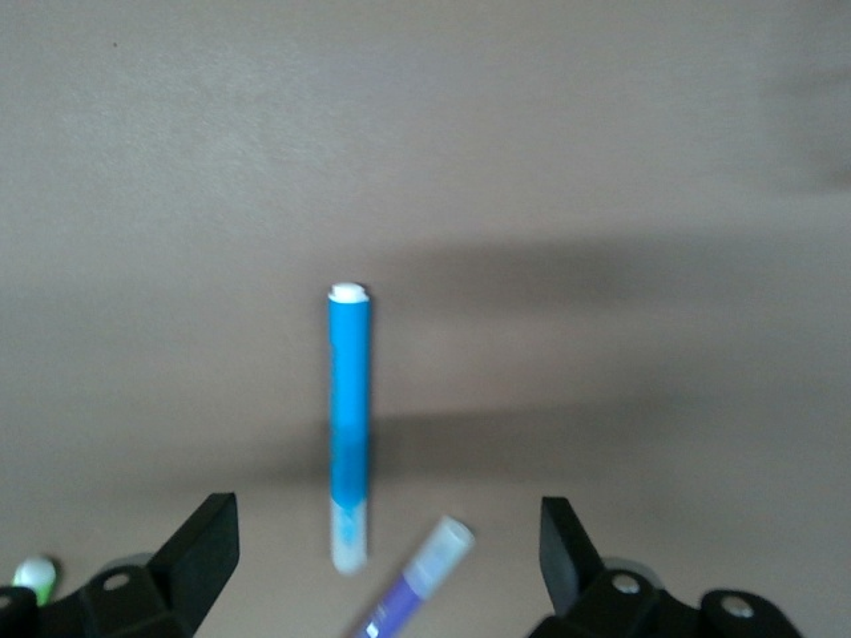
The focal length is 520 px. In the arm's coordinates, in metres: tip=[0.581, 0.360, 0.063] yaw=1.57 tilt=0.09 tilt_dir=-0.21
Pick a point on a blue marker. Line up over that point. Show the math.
Blue marker: at (349, 419)
Where the gripper would land: (405, 423)
Error right in the image ≈ -0.024 m
Error up in the image ≈ 0.006 m
Image right, in the arm's axes = (cos(yaw), sin(yaw)) = (cos(1.57), sin(1.57)) = (0.001, 1.000)
Image up, in the arm's axes = (-sin(yaw), cos(yaw)) = (-1.000, 0.001)
Move = error right × image right + error up × image up = -0.024 × (0.001, 1.000) + 0.006 × (-1.000, 0.001) = (-0.006, -0.024) m
New position = tip + move = (0.581, 0.360) + (-0.006, -0.024) = (0.575, 0.336) m
Distance to move = √((-0.006)² + (-0.024)²) = 0.025 m
Already lined up (within 0.02 m)? 0.025 ≥ 0.02, so no
